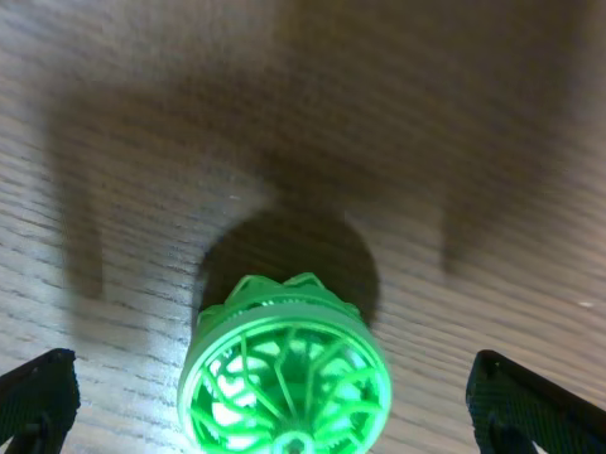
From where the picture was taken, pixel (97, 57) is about 88 millimeters away.
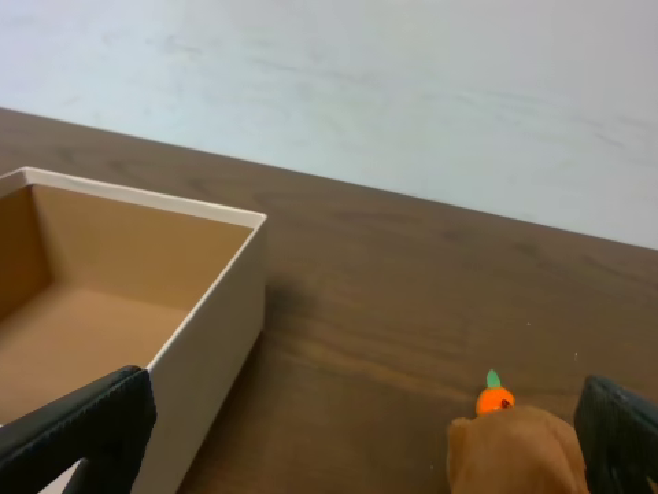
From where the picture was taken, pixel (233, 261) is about 258 millimeters away.
